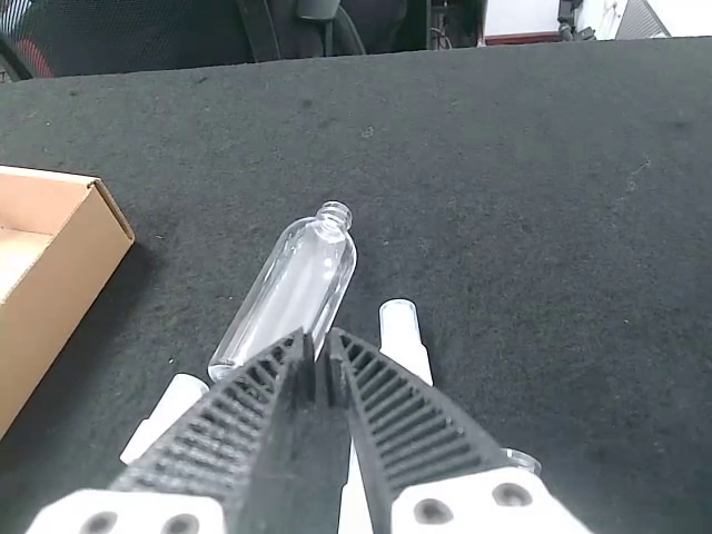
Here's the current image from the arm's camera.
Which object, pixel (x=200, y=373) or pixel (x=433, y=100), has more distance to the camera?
pixel (x=433, y=100)
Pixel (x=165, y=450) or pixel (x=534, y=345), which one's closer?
pixel (x=165, y=450)
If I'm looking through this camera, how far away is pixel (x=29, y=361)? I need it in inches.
9.4
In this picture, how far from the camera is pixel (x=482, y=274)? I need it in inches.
9.9
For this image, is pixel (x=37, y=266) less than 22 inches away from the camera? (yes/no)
Yes
